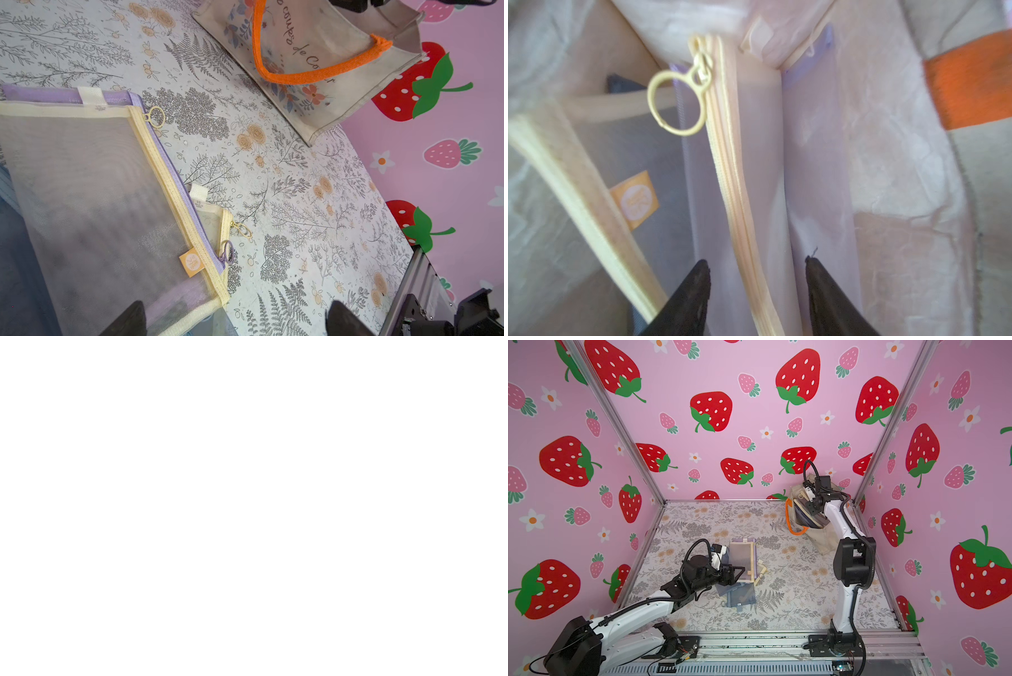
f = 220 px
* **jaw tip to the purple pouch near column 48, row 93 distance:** 25.9 cm
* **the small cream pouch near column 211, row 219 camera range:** 25.5 cm
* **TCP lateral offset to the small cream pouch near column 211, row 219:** Left by 3.4 cm
